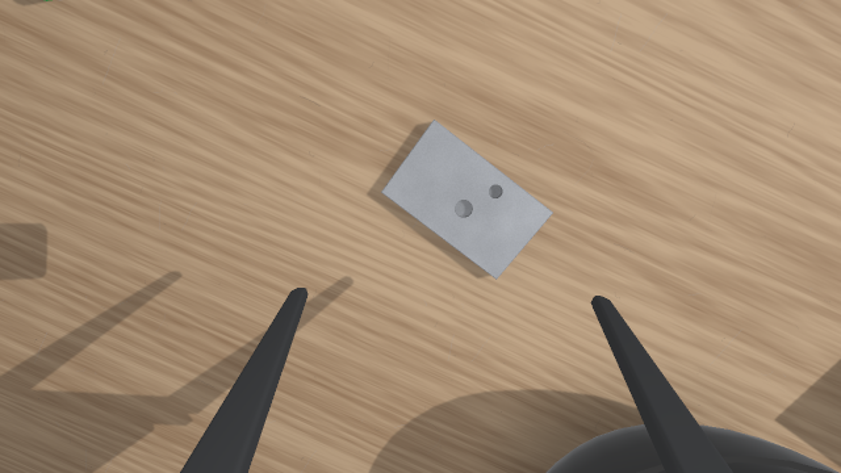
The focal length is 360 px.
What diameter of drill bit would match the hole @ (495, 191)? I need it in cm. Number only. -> 0.7
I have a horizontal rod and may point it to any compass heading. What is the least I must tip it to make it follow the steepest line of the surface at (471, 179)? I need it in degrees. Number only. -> 0
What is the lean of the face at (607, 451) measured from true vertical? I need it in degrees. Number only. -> 22
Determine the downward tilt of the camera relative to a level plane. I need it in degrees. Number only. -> 78
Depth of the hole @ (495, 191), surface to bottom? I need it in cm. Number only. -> 0.5
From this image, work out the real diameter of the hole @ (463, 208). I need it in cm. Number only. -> 1.0
